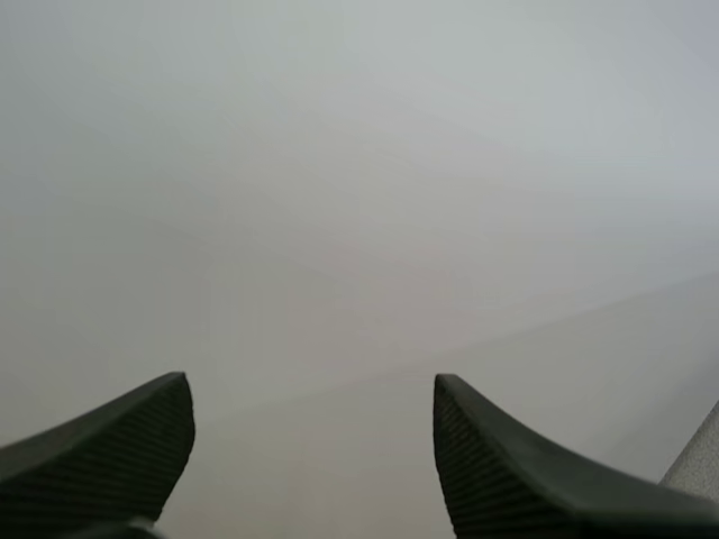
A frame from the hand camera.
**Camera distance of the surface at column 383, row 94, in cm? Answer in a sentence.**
In camera coordinates, the surface at column 383, row 94 has a depth of 31.4cm.

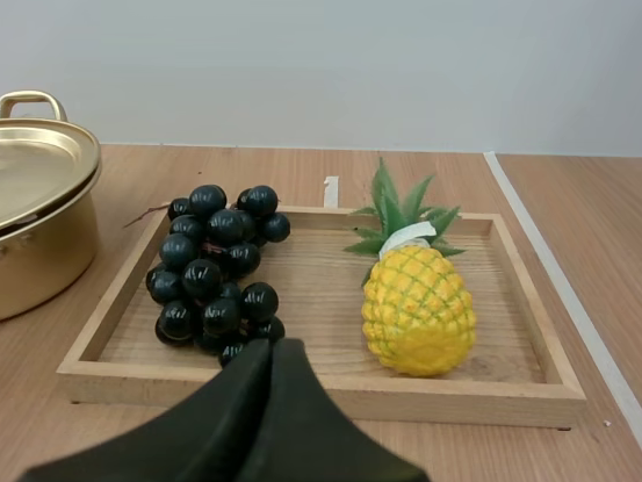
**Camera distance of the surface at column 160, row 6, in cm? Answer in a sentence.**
In camera coordinates, the surface at column 160, row 6 has a depth of 40.6cm.

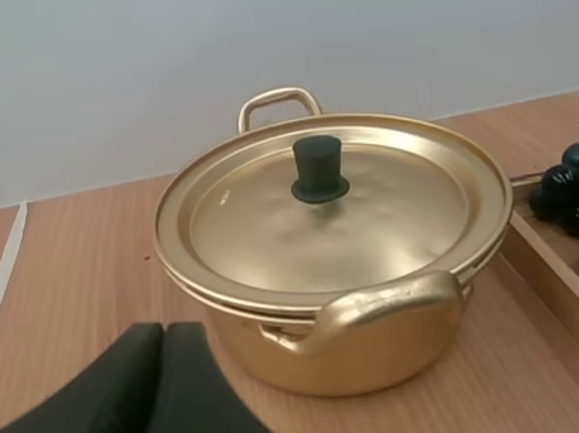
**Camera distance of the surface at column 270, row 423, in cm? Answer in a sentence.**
In camera coordinates, the surface at column 270, row 423 has a depth of 26.9cm.

